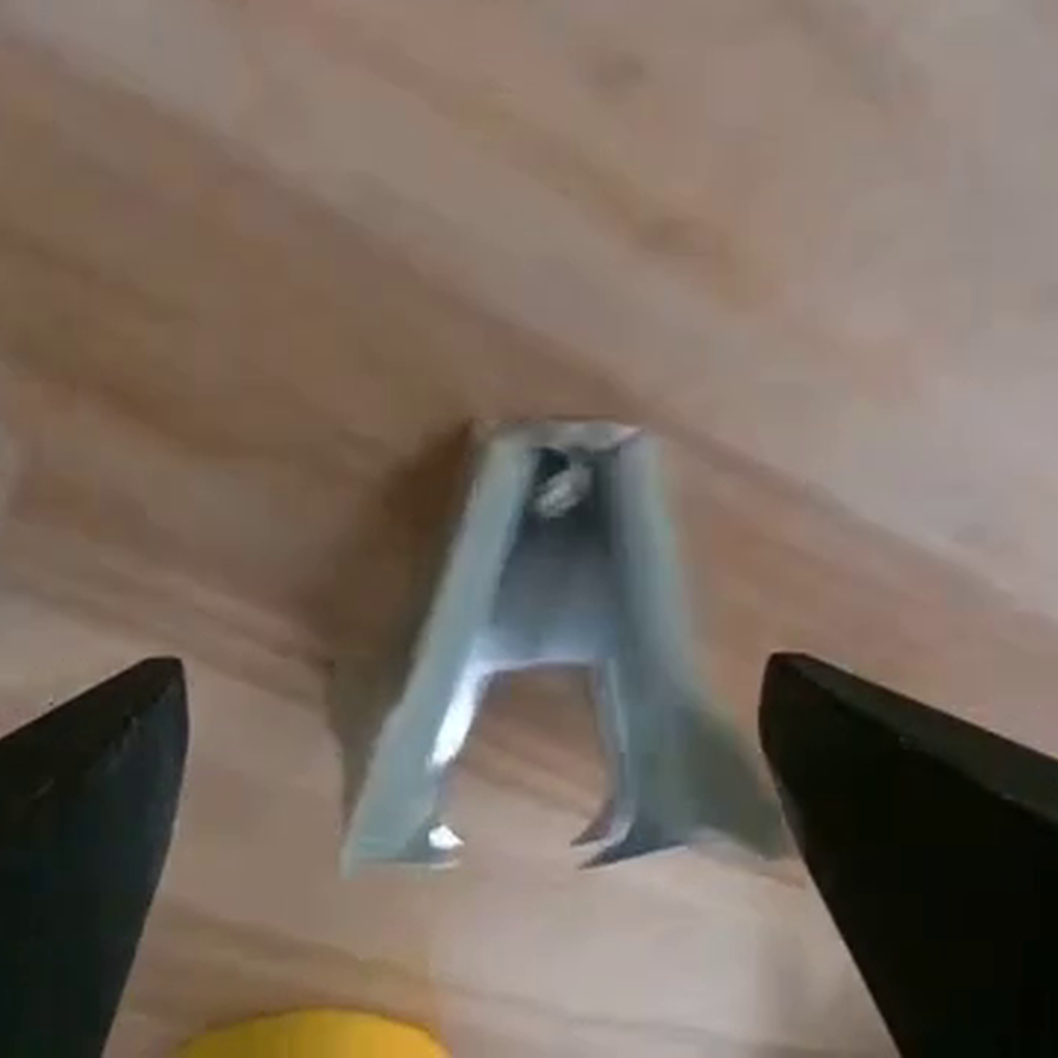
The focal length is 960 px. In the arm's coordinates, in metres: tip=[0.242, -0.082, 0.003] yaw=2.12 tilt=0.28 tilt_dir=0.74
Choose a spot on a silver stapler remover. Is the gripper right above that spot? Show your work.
Silver stapler remover: pixel (562, 574)
Going straight down, the gripper lands at: (486, 658)
Error right in the picture ≈ 0.008 m
Error up in the picture ≈ 0.010 m
Picture right, in the arm's axes = (cos(yaw), sin(yaw)) = (cos(2.12), sin(2.12)) = (-0.522, 0.853)
Picture up, in the arm's axes = (-sin(yaw), cos(yaw)) = (-0.853, -0.522)
Move = error right × picture right + error up × picture up = 0.008 × (-0.522, 0.853) + 0.010 × (-0.853, -0.522) = (-0.013, 0.002) m
New position = tip + move = (0.242, -0.082) + (-0.013, 0.002) = (0.229, -0.080) m
Length of the move = √((-0.013)² + 0.002²) = 0.013 m
Lined up (within 0.02 m)? 0.013 < 0.02, so yes
